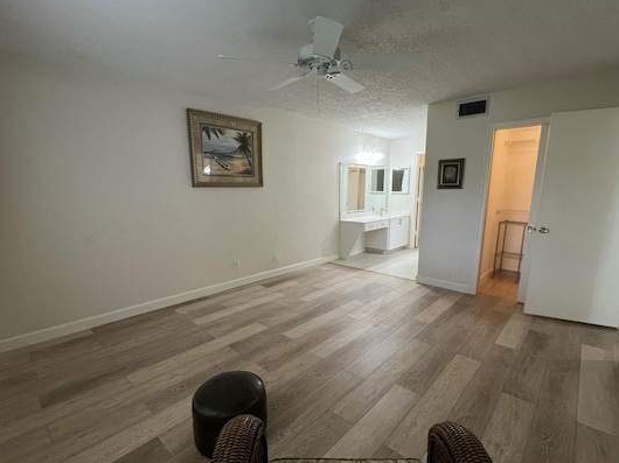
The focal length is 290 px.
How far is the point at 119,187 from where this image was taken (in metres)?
3.08

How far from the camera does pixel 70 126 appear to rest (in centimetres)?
279

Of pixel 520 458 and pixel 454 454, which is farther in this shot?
pixel 520 458

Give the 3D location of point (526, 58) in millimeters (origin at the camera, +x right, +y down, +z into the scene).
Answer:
(1834, -1445, 2512)

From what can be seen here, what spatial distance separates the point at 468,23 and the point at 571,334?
2850 millimetres

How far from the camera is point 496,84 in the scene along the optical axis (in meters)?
3.14

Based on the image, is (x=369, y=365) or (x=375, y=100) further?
(x=375, y=100)

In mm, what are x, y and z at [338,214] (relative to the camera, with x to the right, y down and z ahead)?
(565, -312, 5614)

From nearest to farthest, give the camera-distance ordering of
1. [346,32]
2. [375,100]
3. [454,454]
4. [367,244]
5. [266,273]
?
1. [454,454]
2. [346,32]
3. [375,100]
4. [266,273]
5. [367,244]

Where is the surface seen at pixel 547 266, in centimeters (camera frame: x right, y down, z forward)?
(252, 38, 300)

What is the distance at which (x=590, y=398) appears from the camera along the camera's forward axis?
182cm

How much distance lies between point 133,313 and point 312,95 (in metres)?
3.21

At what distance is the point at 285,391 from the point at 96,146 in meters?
2.85

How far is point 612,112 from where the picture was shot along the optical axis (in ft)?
8.56

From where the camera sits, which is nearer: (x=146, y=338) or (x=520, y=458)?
(x=520, y=458)

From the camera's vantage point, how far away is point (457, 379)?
203 cm

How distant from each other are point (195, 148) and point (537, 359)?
3999 mm

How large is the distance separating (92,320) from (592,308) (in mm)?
5019

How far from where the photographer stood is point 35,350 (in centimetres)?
255

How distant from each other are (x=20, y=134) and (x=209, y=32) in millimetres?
1857

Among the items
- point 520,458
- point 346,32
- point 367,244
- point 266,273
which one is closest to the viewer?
point 520,458

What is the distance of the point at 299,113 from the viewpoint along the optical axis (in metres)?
4.46

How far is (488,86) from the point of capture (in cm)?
321
